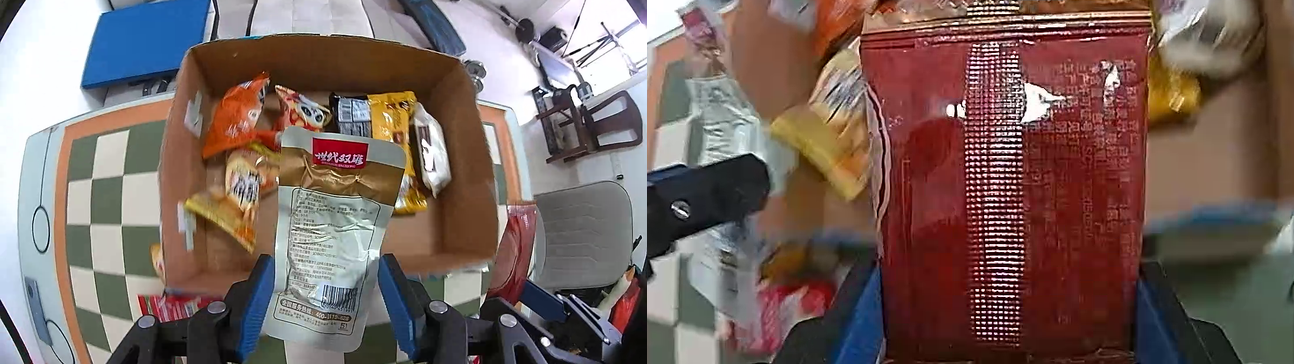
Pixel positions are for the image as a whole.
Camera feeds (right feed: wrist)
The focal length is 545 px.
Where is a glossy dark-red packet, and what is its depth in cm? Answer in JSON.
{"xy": [1009, 196], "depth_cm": 10.5}
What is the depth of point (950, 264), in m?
0.107
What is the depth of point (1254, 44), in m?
0.257
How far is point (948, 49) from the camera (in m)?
0.104
